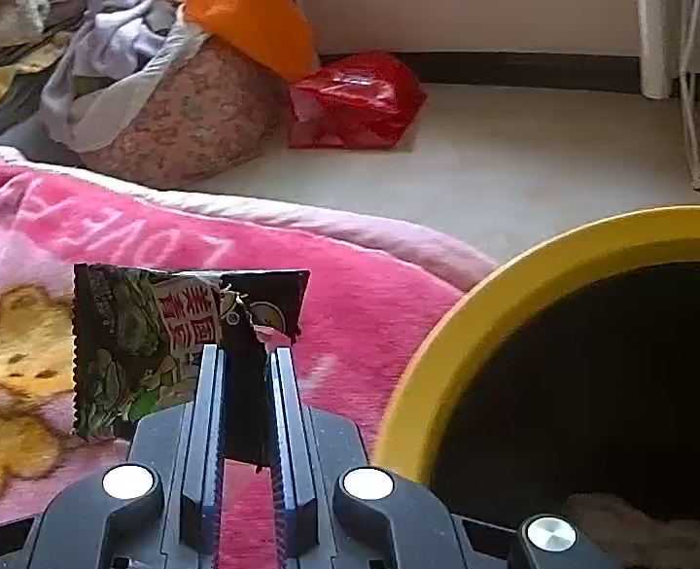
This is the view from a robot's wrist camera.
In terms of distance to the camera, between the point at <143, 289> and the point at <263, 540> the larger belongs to the point at <263, 540>.
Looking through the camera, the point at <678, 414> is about 30.9 centimetres away.
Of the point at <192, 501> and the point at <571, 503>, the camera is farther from the point at <571, 503>.
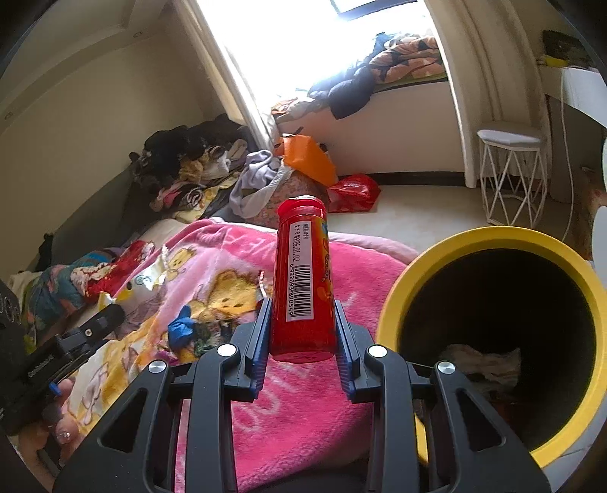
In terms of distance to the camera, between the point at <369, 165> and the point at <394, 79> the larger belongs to the point at <369, 165>.
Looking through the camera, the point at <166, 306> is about 39.4 centimetres away.
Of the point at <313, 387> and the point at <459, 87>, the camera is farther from the point at <459, 87>.
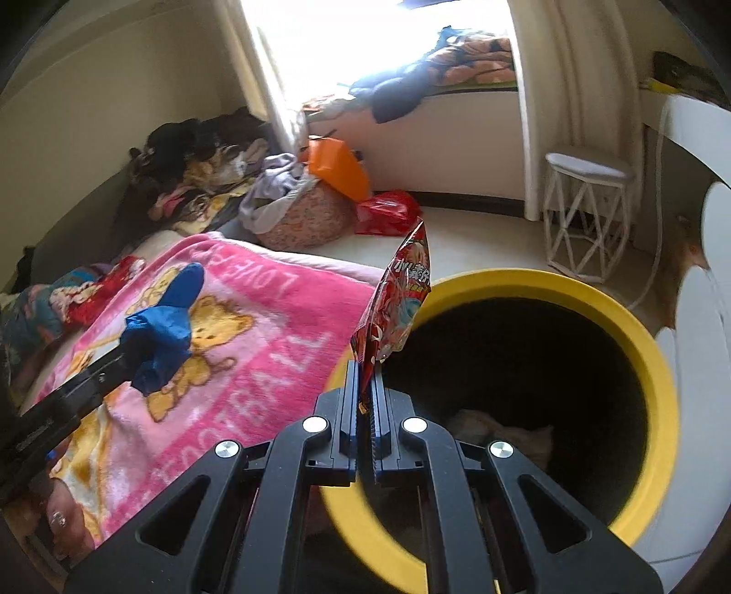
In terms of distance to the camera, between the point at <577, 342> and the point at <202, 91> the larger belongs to the point at <202, 91>.
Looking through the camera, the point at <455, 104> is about 101.0 centimetres away.
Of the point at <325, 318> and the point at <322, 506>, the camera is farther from the point at <325, 318>.
